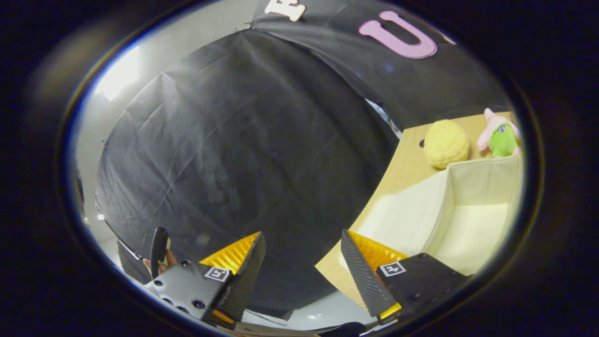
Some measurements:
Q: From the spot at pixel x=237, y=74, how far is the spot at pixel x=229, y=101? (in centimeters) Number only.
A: 17.9
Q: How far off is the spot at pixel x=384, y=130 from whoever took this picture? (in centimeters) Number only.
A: 74.7
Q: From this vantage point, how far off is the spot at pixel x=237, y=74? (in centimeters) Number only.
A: 49.8
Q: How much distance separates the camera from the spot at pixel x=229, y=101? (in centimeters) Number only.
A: 50.0
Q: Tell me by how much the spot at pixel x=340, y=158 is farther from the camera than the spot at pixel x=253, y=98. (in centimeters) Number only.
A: 12.8
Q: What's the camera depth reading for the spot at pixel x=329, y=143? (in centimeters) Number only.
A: 63.4
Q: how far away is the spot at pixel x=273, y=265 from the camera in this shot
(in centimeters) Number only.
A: 56.0
